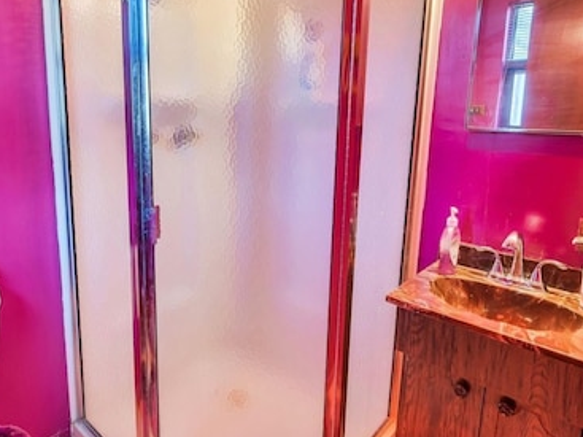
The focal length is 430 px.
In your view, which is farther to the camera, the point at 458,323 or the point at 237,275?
the point at 237,275

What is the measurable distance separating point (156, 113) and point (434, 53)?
3.38 feet

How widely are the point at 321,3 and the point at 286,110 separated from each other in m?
0.34

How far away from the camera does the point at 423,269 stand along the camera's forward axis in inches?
69.7

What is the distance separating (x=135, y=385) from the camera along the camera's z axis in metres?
1.40

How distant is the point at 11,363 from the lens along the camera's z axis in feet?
4.87

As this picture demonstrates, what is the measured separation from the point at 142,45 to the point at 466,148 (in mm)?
1167

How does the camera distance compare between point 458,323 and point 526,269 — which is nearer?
point 458,323

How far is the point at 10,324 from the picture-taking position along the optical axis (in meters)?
1.45

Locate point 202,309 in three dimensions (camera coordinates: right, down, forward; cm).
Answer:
(-33, 32, 152)

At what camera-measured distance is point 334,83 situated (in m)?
1.25

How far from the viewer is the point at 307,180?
4.65 feet

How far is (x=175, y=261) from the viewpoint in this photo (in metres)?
1.42

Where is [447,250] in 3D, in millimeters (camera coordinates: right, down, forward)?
(535, 102, 1611)

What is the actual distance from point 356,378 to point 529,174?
897mm

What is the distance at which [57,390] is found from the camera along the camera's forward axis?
65.6 inches

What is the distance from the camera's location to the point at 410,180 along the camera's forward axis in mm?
1706

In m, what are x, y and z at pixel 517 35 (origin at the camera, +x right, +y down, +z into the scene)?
(0.72, -0.60, 1.44)

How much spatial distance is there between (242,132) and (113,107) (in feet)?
1.43

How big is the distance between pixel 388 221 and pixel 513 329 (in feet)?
1.68

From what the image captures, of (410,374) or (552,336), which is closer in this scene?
(552,336)
